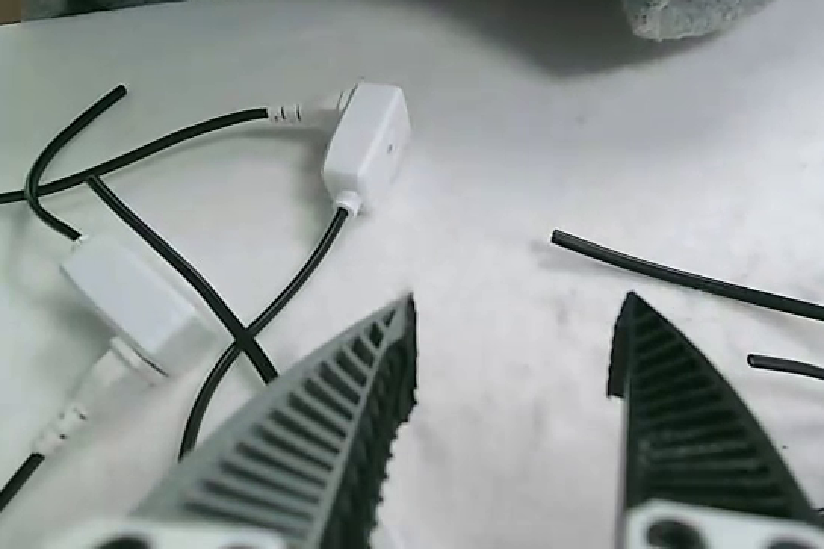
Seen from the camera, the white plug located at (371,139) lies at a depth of 24.9cm.
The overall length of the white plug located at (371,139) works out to 4.9cm.
